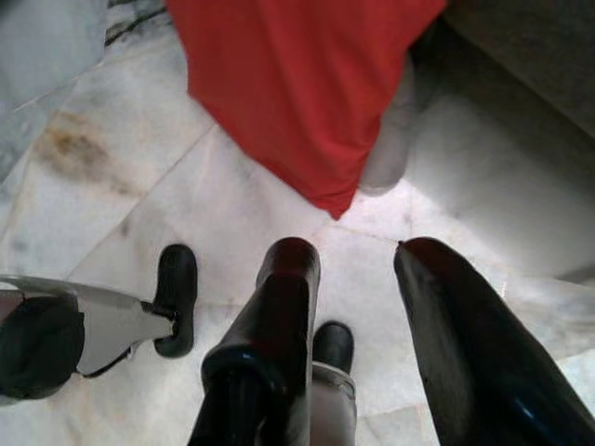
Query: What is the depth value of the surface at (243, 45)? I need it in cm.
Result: Estimated at 33.4 centimetres.
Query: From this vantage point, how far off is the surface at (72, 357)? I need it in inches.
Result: About 13.2 inches from the camera.
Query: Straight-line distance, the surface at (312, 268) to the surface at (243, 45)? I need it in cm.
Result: They're about 29.4 centimetres apart.
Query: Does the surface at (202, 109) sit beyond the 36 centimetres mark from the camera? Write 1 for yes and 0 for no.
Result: 1
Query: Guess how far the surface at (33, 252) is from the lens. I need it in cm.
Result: I'd estimate 69.8 centimetres.
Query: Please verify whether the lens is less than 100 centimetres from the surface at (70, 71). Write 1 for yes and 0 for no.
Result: 1
